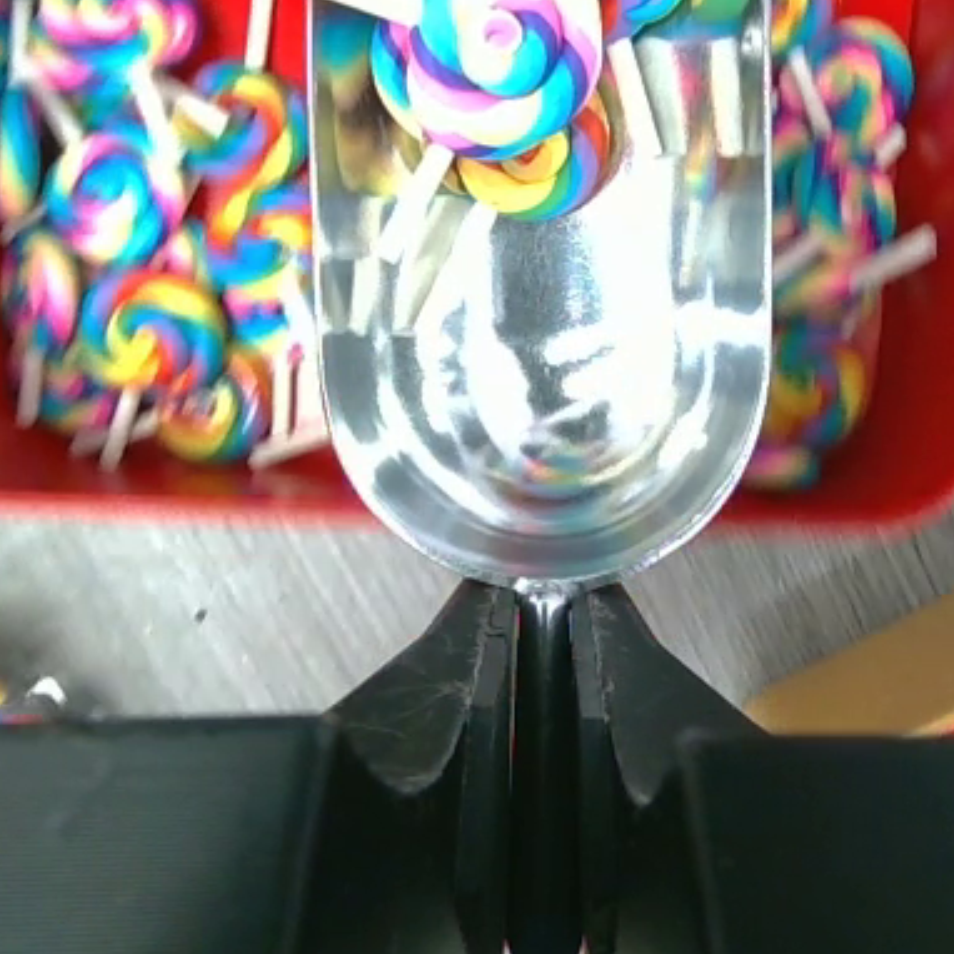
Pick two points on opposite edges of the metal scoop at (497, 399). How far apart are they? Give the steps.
True size ~ 5.6 cm
Edges: (328, 405), (765, 391)
Apparent size = sqrt((765 - 328)**2 + (405 - 391)**2) = 437 px
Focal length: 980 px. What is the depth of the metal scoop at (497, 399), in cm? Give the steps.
Depth = focal length * true size / apparent size = 980 * 5.6 / 437 = 12.6 cm
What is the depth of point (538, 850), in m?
0.102
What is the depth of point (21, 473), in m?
0.177
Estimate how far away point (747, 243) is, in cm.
12.6
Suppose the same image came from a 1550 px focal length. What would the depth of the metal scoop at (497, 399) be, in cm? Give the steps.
Depth = focal length * true size / apparent size = 1550 * 5.6 / 437 = 19.9 cm
